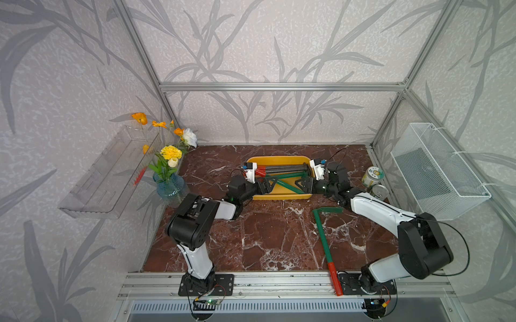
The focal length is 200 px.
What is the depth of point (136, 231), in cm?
83.4
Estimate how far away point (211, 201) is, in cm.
53.7
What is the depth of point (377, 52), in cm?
87.0
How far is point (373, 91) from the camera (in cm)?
101.1
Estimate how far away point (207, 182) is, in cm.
106.1
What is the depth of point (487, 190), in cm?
59.0
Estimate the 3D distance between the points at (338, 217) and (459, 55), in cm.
77.6
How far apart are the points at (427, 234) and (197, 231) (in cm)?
56.2
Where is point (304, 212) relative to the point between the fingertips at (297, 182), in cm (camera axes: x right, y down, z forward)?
4.4, 15.2, 8.1
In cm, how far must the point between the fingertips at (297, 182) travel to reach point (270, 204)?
20.1
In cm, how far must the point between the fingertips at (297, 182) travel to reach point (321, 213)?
21.1
